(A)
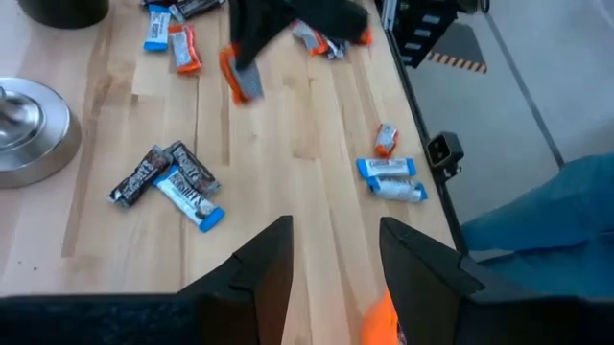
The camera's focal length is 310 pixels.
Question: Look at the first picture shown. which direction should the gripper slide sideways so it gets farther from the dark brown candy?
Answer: Right.

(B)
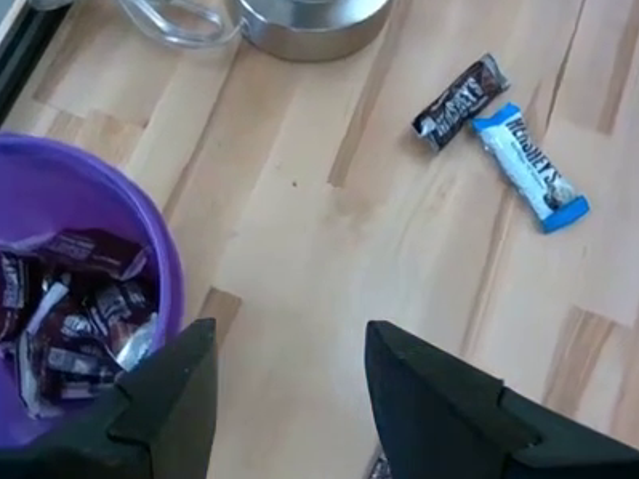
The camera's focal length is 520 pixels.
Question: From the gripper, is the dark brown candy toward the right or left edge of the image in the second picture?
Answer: Right.

